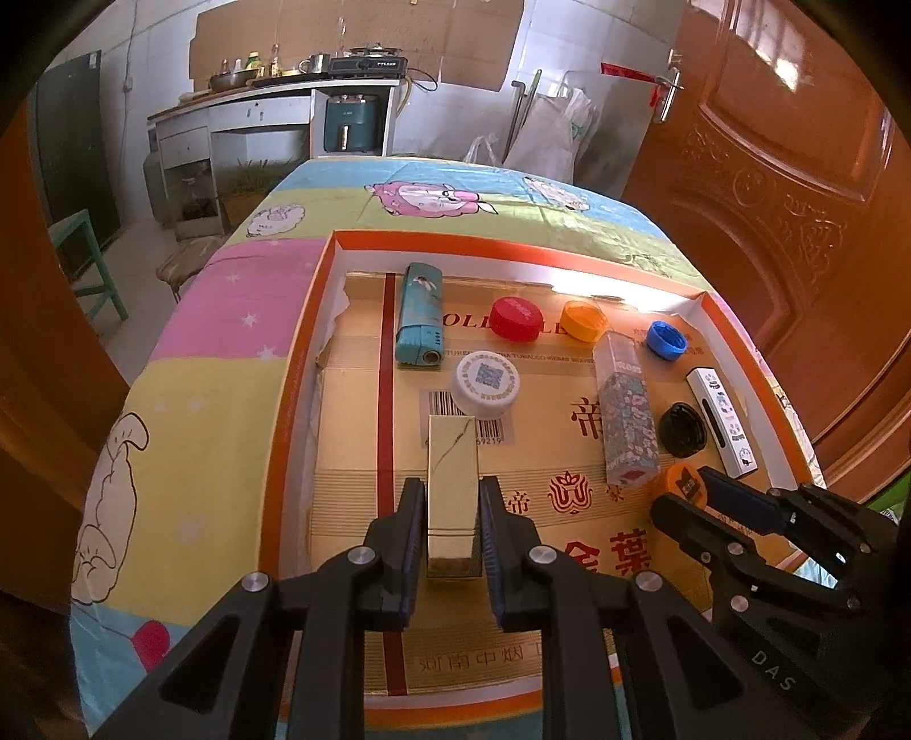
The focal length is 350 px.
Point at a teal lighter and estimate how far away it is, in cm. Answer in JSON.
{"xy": [419, 340], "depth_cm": 15.9}
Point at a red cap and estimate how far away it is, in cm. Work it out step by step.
Position in the image: (517, 319)
Edge pixels: (490, 310), (542, 327)
Size in the image = sqrt((542 - 490)**2 + (327 - 310)**2) = 55 px
Actual size ~ 3.0 cm
Depth = focal length * actual size / size in the image = 350 * 3.0 / 55 = 19.1 cm
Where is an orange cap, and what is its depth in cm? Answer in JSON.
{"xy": [583, 319], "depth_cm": 19.9}
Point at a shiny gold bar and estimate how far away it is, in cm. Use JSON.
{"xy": [454, 535], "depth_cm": 10.9}
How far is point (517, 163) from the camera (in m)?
1.18
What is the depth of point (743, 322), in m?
0.49
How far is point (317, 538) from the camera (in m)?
0.11
